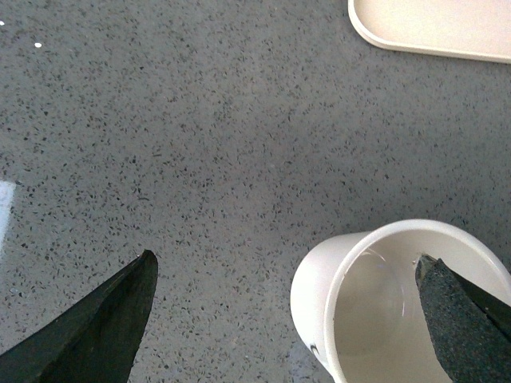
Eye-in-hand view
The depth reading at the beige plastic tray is 27.2 centimeters.
